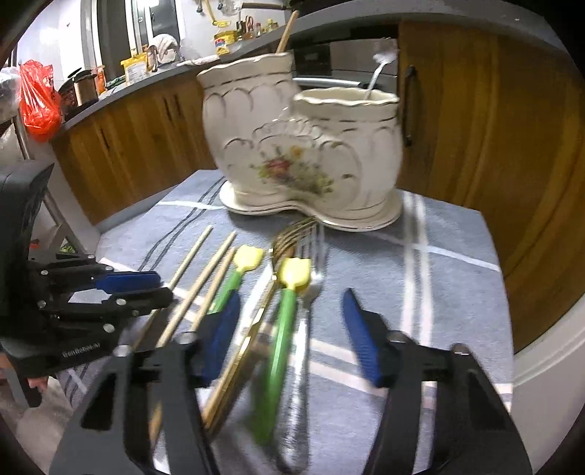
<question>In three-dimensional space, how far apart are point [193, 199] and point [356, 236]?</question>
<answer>20.8 cm</answer>
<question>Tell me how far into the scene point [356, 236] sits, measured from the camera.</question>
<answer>19.9 cm</answer>
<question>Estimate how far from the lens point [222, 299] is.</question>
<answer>16.4 cm</answer>
